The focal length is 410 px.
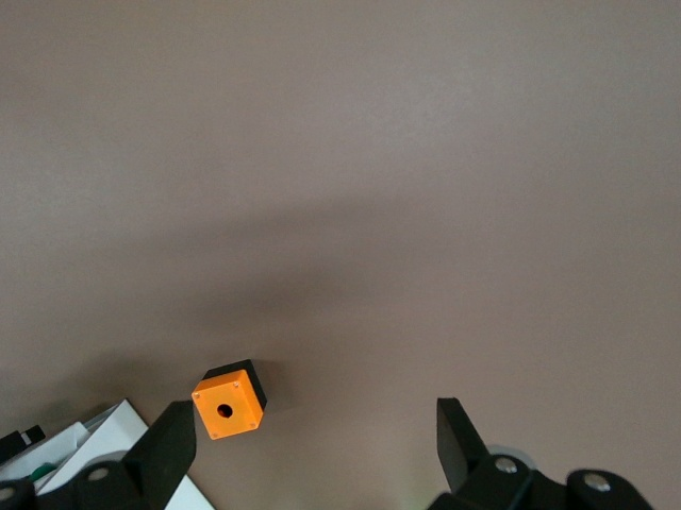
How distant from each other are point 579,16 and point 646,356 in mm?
471

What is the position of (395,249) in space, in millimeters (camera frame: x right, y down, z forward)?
(71, -10, 567)

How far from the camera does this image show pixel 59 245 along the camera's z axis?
1.921ft

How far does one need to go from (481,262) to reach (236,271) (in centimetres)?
34.2

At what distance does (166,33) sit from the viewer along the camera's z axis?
510 millimetres

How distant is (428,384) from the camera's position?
24.30 inches

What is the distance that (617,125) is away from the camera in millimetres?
514

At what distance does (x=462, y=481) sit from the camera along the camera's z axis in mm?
122

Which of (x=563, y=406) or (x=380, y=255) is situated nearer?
(x=380, y=255)

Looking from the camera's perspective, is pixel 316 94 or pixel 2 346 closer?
pixel 316 94

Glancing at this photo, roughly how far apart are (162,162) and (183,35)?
161mm

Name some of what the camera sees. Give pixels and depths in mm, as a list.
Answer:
- orange box [229,400]: 567 mm

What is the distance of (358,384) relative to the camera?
24.49 inches

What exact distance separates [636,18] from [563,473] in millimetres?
646

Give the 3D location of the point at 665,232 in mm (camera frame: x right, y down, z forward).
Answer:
(431, -33, 545)

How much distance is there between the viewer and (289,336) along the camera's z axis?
60.7 cm

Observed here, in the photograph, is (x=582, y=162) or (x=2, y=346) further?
(x=2, y=346)

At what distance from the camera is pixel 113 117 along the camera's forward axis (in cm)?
53.9
